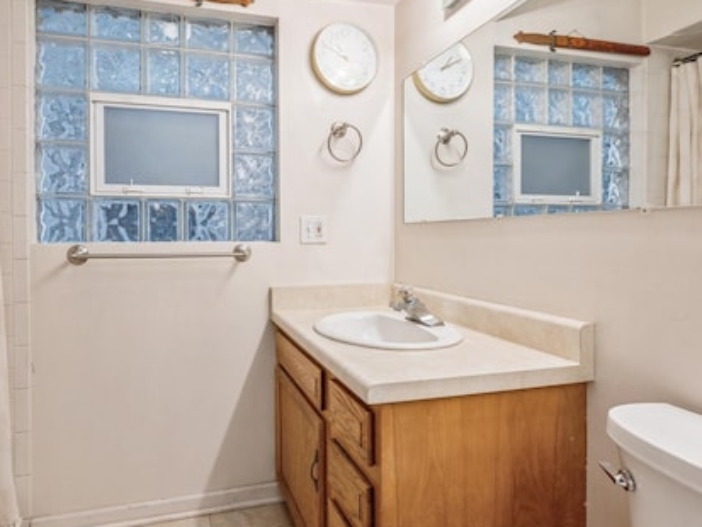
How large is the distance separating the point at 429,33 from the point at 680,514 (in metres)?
1.54

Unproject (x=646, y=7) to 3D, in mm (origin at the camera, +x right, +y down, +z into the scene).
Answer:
(592, -530, 968)

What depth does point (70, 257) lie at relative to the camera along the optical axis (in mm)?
1425

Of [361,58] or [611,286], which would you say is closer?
[611,286]

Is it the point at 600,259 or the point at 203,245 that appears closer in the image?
the point at 600,259

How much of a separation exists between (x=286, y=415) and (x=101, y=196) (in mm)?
1105

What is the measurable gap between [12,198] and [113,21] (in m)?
0.80

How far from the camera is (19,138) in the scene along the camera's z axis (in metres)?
1.33

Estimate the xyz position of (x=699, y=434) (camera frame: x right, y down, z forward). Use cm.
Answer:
(56, 28, 84)

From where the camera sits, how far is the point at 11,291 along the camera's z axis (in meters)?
1.37

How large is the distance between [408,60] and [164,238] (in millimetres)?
1246

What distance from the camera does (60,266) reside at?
1.43 meters

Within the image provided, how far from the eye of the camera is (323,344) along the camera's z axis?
1234 mm

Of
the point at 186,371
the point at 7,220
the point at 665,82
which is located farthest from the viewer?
the point at 186,371

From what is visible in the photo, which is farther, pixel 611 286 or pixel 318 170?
pixel 318 170

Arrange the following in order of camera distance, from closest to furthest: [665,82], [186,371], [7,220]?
[665,82], [7,220], [186,371]

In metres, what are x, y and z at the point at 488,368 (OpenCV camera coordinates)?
(0.30, 0.23, 1.07)

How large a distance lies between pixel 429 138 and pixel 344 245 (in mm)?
549

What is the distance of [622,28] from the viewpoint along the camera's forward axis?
1.02m

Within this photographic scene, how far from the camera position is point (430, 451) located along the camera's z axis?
100cm

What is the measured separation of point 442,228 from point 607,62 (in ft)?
2.39

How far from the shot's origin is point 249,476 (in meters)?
1.79

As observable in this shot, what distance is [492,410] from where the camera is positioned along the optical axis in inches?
41.5
